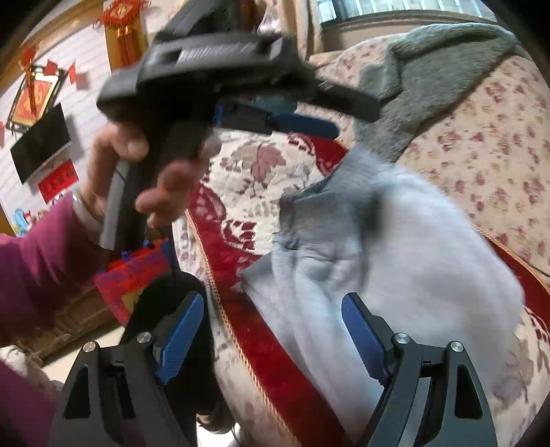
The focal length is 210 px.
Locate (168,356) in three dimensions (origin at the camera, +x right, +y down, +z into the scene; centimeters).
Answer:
(-4.0, 4.7, 6.5)

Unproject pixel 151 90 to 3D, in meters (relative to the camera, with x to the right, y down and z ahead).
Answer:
(-0.061, -0.074, 0.074)

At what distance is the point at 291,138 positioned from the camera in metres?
0.612

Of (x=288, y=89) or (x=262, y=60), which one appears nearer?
(x=262, y=60)

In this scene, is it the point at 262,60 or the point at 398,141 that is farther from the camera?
the point at 398,141

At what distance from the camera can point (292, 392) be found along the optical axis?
17.2cm

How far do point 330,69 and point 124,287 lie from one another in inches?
42.61

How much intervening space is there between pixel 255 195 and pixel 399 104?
45.5cm

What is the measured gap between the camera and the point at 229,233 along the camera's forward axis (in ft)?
1.324

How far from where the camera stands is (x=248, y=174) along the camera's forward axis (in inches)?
20.85

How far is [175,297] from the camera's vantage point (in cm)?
26.5

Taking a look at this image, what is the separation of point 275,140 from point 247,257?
0.426 meters

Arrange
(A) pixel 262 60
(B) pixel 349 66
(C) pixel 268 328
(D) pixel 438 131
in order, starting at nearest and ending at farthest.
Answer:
(A) pixel 262 60, (C) pixel 268 328, (D) pixel 438 131, (B) pixel 349 66

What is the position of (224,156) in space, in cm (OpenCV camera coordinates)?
(-13.3, -22.1, 54.9)

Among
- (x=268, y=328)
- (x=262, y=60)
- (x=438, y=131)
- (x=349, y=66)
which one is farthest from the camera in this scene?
(x=349, y=66)

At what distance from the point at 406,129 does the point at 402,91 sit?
0.377 feet

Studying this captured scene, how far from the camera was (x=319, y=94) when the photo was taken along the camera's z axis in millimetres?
90

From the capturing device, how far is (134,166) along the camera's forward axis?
9.9cm

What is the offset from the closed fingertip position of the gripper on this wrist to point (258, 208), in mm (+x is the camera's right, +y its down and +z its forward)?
(-31, -97, 338)

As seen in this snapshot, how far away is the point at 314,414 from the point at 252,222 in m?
0.344

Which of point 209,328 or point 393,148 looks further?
point 393,148

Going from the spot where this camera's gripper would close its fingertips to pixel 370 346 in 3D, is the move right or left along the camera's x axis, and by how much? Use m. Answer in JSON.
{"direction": "right", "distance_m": 0.041}

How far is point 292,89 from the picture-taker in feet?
0.286

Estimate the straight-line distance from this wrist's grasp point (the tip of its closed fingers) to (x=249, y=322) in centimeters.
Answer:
14.3

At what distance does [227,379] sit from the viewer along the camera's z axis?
0.199 metres

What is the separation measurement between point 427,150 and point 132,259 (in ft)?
2.791

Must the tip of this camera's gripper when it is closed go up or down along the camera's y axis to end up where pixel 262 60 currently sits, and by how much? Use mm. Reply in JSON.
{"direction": "up", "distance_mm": 110}
